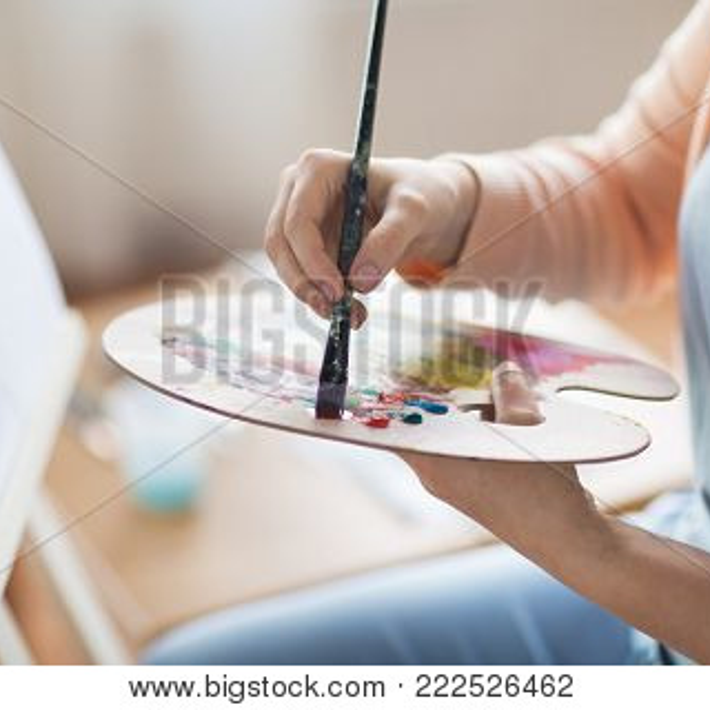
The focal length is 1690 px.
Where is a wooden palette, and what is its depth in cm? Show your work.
Pixel: (382, 378)
Edges: (103, 338), (671, 396)
Span in pixels = sqrt((671 - 103)^2 + (396 - 338)^2) = 571 px
True span ≈ 33.0 cm
Distance = focal length * true span / span in pixels = 1690 * 33.0 / 571 = 97.7 cm
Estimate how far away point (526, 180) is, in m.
1.144
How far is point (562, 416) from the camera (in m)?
0.921
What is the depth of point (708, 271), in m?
1.063
